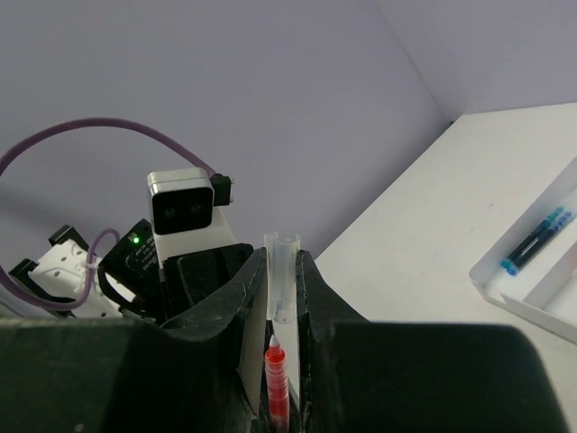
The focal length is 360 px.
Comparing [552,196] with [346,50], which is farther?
[346,50]

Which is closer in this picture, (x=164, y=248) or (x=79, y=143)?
(x=164, y=248)

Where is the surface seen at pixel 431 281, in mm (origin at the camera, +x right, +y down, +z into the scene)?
(204, 103, 534)

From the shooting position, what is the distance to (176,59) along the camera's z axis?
0.688 meters

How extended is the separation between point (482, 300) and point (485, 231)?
0.131 metres

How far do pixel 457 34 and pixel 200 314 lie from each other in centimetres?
81.2

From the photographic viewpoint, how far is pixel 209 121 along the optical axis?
0.731 meters

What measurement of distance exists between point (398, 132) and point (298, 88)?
0.928 feet

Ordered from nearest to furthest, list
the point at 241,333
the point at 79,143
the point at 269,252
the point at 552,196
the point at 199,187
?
the point at 241,333, the point at 269,252, the point at 199,187, the point at 552,196, the point at 79,143

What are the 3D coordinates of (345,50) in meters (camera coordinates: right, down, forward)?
(0.113, -0.375, 0.807)

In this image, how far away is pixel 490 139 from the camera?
2.339ft

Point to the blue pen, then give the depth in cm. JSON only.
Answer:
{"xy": [539, 241], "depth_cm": 45.0}

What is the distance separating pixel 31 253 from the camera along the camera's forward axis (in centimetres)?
65.8

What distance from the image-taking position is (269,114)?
0.771m

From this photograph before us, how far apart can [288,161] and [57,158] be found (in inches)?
17.75

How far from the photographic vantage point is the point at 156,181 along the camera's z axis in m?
0.236

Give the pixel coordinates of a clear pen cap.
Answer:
[282,275]

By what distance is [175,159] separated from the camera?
71.0cm

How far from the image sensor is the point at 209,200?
249mm
